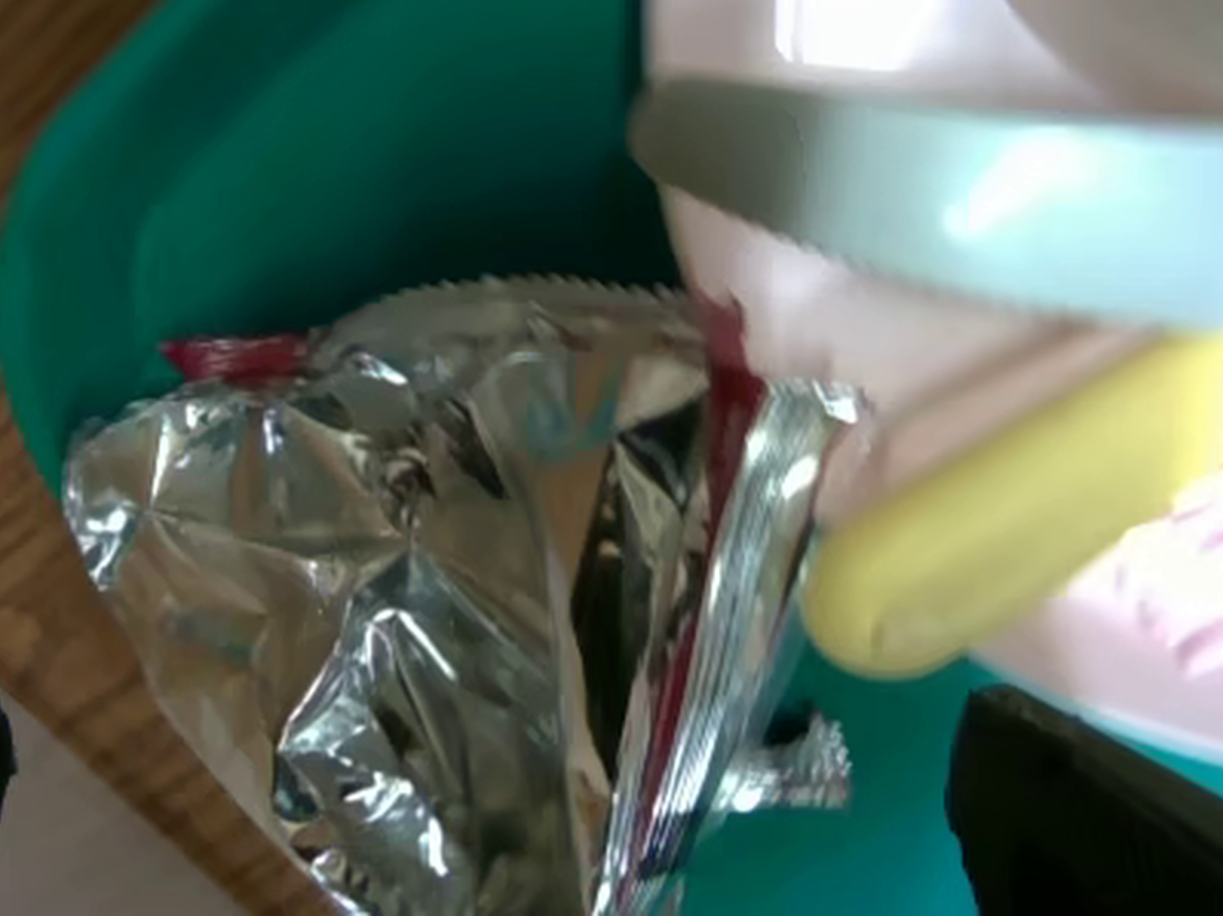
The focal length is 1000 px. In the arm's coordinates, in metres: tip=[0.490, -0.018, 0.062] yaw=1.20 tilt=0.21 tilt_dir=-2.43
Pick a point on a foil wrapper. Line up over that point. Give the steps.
Foil wrapper: pixel (439, 531)
Where the gripper would land: (516, 568)
Error right in the picture ≈ -0.010 m
Error up in the picture ≈ 0.001 m
Picture right, in the arm's axes = (cos(yaw), sin(yaw)) = (cos(1.20), sin(1.20)) = (0.362, 0.932)
Picture up, in the arm's axes = (-sin(yaw), cos(yaw)) = (-0.932, 0.362)
Move = error right × picture right + error up × picture up = -0.010 × (0.362, 0.932) + 0.001 × (-0.932, 0.362) = (-0.005, -0.009) m
Target = tip + move = (0.490, -0.018) + (-0.005, -0.009) = (0.485, -0.027) m
Length of the move = √((-0.005)² + (-0.009)²) = 0.010 m
Lined up to begin with (within 0.02 m)? 0.010 < 0.02, so yes
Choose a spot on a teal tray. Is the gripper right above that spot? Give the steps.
Teal tray: pixel (332, 145)
Where the gripper would land: (516, 568)
Error right in the picture ≈ -0.032 m
Error up in the picture ≈ 0.044 m
Picture right, in the arm's axes = (cos(yaw), sin(yaw)) = (cos(1.20), sin(1.20)) = (0.362, 0.932)
Picture up, in the arm's axes = (-sin(yaw), cos(yaw)) = (-0.932, 0.362)
Move = error right × picture right + error up × picture up = -0.032 × (0.362, 0.932) + 0.044 × (-0.932, 0.362) = (-0.053, -0.014) m
Target = tip + move = (0.490, -0.018) + (-0.053, -0.014) = (0.437, -0.032) m
Length of the move = √((-0.053)² + (-0.014)²) = 0.055 m
Lined up (within 0.02 m)? 0.055 ≥ 0.02, so no
